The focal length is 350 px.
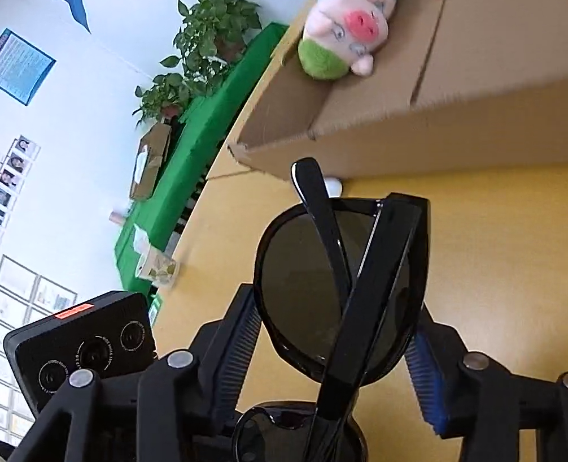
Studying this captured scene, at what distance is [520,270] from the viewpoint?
153mm

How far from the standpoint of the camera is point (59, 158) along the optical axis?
198.6 cm

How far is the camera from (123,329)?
0.557ft

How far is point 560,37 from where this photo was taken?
0.530 ft

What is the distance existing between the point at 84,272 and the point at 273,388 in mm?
2332

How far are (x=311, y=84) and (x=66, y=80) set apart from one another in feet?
7.694

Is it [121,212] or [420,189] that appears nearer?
[420,189]

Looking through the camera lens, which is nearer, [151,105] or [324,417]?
[324,417]

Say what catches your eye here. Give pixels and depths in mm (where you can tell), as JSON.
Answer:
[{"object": "sunglasses", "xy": [343, 307]}, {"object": "box", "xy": [551, 103], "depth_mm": 105}]

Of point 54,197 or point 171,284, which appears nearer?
point 171,284

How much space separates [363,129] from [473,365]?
15.5cm

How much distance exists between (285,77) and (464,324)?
0.354 m

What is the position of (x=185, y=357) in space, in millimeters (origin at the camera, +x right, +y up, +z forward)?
(-26, -33, 85)

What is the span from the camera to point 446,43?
0.269 metres

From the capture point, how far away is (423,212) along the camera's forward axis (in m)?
0.090

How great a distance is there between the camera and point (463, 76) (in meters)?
0.237

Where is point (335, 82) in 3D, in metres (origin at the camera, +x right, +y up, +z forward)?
(0.065, 0.193, 0.421)

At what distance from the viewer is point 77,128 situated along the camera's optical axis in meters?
2.025
